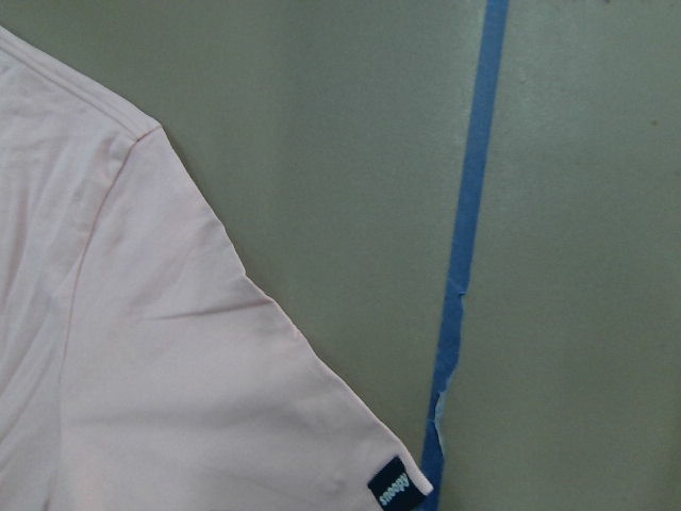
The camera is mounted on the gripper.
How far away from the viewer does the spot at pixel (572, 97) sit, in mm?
about 229 mm
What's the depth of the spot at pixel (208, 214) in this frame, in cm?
about 24 cm
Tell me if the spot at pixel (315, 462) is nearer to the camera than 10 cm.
nope
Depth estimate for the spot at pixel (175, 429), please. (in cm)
about 23 cm
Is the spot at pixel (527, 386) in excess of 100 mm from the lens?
yep
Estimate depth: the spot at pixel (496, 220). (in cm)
about 23 cm
